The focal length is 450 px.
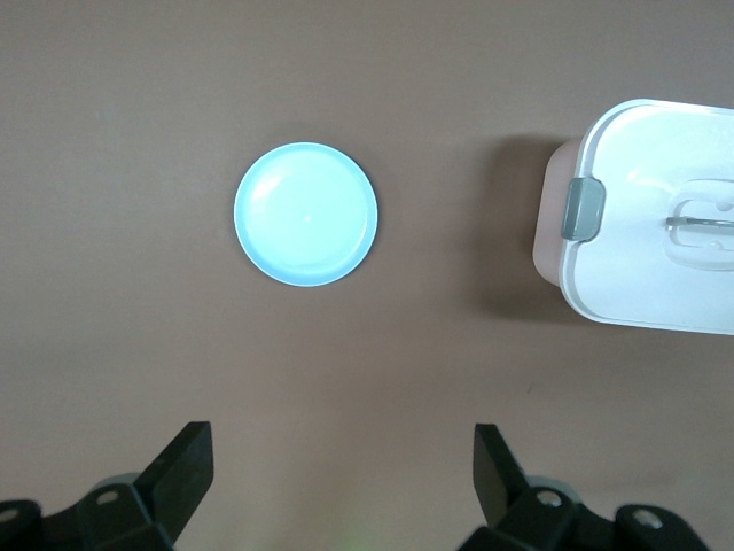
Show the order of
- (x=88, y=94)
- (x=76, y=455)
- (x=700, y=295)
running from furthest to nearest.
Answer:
1. (x=76, y=455)
2. (x=88, y=94)
3. (x=700, y=295)

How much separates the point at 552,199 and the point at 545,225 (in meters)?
0.035

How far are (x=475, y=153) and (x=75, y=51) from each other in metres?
0.520

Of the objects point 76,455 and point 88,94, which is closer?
point 88,94

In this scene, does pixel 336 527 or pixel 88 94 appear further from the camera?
pixel 336 527

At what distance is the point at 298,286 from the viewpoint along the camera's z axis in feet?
2.012

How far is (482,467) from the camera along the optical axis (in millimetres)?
140

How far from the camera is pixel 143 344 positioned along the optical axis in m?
0.611

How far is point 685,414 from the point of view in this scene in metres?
0.692

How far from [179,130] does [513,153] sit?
0.441 m

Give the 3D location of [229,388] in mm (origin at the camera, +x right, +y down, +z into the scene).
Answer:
(-200, 154, 631)

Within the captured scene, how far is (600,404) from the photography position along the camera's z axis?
67.8 cm

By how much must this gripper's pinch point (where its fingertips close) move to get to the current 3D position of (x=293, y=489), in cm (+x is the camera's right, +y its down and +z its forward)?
(-10.6, 25.2, 50.1)

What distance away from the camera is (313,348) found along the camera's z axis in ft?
2.066

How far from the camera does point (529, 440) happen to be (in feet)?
2.229

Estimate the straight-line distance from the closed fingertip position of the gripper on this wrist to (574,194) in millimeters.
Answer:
406

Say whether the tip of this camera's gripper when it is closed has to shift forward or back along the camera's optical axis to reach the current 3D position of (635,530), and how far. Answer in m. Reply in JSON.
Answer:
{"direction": "back", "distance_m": 0.072}

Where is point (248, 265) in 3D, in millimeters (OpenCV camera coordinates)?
(-166, -20, 603)

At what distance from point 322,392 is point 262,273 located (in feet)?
0.626

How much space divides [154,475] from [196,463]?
0.074 ft

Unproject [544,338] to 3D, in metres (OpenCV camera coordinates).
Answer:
(0.255, 0.085, 0.652)

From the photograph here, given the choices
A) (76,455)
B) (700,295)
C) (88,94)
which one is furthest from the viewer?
(76,455)

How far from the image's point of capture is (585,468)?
2.282 ft

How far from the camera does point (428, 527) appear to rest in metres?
0.693

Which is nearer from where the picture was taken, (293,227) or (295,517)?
(293,227)

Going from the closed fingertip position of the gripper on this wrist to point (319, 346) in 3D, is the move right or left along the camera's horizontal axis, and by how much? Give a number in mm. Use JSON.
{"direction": "left", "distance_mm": 62}

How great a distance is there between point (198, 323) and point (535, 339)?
1.577 feet
